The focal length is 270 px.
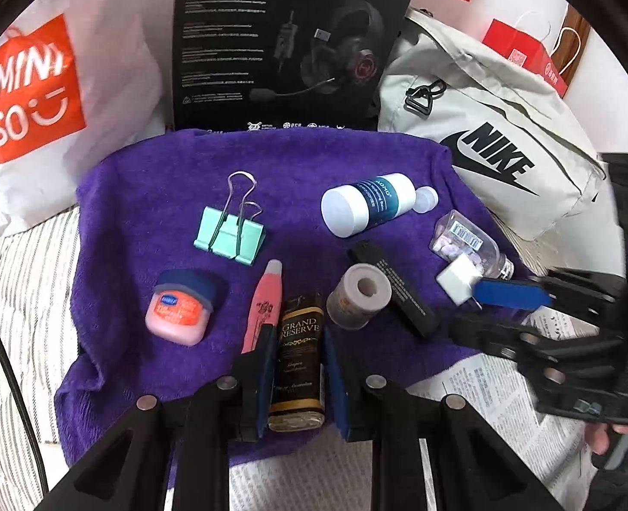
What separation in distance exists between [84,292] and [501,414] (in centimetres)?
29.2

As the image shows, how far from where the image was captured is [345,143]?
23.5 cm

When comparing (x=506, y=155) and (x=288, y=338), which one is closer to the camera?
(x=288, y=338)

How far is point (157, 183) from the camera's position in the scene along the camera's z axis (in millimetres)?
169

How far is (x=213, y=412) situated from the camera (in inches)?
2.41

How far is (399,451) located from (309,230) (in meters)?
0.16

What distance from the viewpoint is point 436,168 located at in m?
0.26

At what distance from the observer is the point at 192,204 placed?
178mm

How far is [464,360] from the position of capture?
162 millimetres

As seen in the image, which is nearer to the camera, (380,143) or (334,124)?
(380,143)

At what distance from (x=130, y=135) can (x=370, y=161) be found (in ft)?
0.74

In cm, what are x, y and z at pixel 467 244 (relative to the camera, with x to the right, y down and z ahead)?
(12.6, -1.0, 19.1)

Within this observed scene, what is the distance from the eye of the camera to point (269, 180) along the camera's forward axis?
0.21 metres

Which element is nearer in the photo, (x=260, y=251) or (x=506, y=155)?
(x=260, y=251)

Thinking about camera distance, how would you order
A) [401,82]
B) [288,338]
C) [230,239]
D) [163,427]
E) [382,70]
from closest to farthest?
[163,427]
[288,338]
[230,239]
[382,70]
[401,82]

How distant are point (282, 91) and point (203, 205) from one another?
13.5 cm

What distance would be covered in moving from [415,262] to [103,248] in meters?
0.22

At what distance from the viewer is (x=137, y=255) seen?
144 mm

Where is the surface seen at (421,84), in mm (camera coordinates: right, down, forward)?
(129, -201, 244)

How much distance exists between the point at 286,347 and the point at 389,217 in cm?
13.0

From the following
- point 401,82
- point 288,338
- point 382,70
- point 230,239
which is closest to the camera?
point 288,338

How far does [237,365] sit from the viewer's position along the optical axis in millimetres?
87

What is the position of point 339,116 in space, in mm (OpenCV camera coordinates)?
(29, -154, 262)
